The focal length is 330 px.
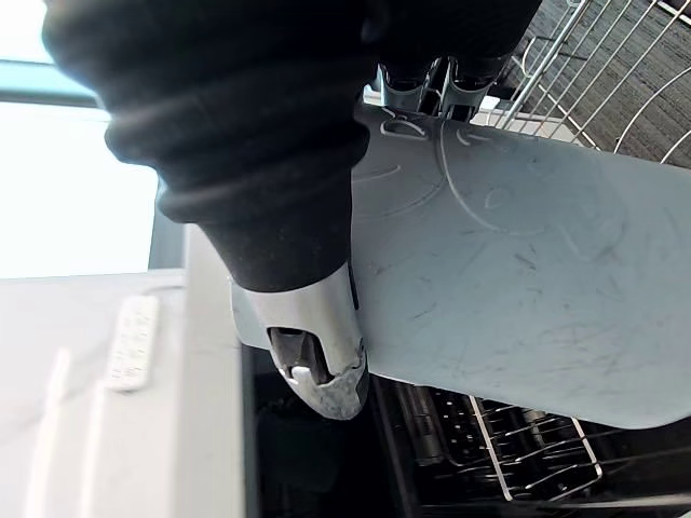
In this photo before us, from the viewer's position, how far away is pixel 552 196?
89 mm

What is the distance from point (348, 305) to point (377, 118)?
54mm

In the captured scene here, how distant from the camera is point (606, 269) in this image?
8.9 centimetres

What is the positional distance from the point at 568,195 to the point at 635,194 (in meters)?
0.019

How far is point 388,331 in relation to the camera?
0.087 meters

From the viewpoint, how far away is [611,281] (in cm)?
8.9

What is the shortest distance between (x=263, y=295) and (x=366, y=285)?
0.028m

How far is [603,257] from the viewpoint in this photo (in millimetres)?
89

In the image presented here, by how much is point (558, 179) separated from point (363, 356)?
0.071 metres

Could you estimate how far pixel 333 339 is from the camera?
0.072 metres

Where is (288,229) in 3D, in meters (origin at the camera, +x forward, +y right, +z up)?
(0.065, -0.010, 0.008)

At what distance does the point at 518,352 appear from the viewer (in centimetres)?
8.9

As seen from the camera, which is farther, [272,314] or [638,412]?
[638,412]

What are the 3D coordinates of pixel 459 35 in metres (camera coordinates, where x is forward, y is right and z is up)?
(0.076, 0.028, 0.055)

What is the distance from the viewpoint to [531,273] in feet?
0.286

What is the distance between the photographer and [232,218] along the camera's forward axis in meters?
0.062

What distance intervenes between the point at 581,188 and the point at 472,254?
3.6 centimetres

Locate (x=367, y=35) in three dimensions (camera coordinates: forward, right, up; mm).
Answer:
(55, 5, 40)

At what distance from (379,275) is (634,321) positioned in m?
0.073

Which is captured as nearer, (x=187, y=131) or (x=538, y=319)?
(x=187, y=131)
